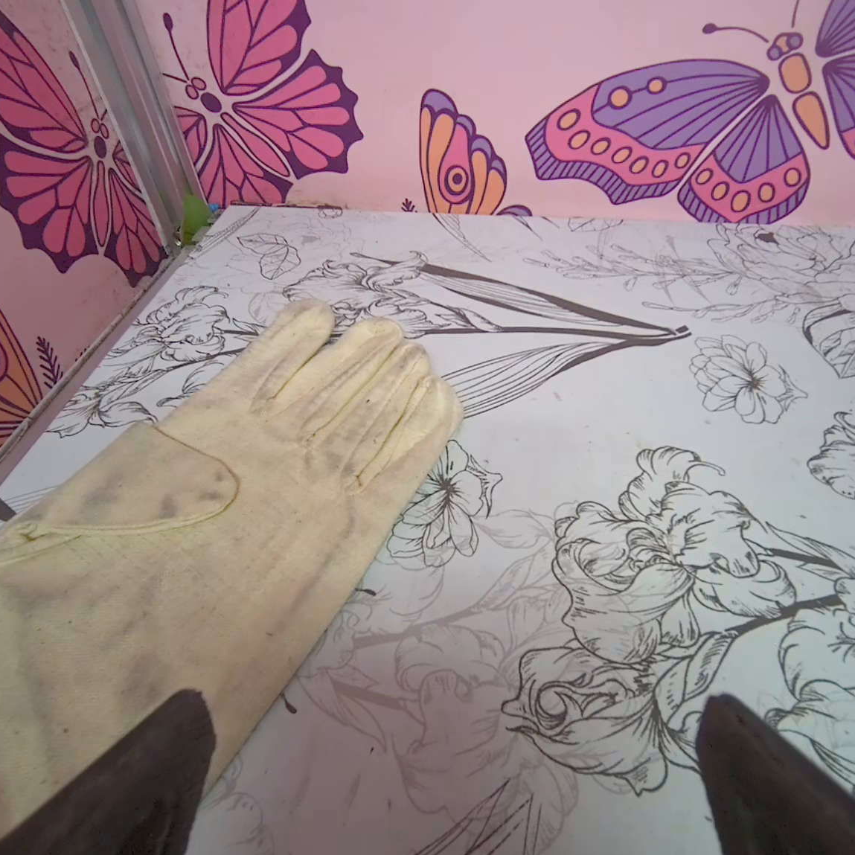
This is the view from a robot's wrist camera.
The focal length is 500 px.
How much more forward travel do the fingers need to be level with the cream glove?

Looks like 9.1 centimetres.

Estimate how far the cream glove sits to the left or right of the gripper tips.

That's 10.5 centimetres left.

